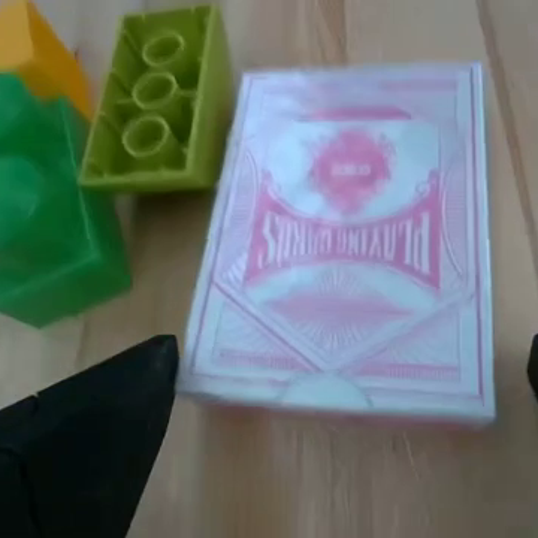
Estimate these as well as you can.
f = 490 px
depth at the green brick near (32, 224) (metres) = 0.110
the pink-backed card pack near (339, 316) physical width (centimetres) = 6.6
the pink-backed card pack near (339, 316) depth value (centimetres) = 10.6
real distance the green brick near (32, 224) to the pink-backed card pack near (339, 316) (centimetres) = 7.3
